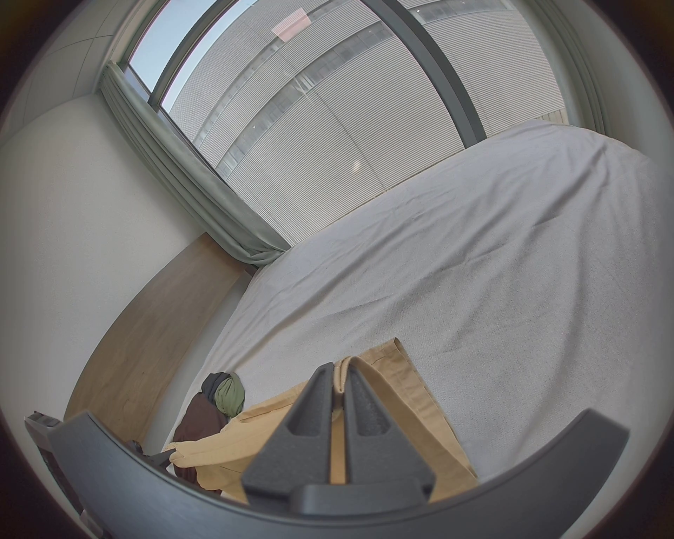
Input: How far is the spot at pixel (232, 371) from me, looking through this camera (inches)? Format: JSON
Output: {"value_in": 20.1}
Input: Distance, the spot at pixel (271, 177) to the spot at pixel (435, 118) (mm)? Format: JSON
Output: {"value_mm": 986}
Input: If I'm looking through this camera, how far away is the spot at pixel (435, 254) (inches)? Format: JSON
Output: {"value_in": 13.9}
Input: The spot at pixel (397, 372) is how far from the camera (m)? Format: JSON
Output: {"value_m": 0.231}
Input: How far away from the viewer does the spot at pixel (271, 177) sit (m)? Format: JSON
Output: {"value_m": 1.003}
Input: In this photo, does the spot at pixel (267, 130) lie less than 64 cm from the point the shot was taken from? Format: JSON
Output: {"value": false}
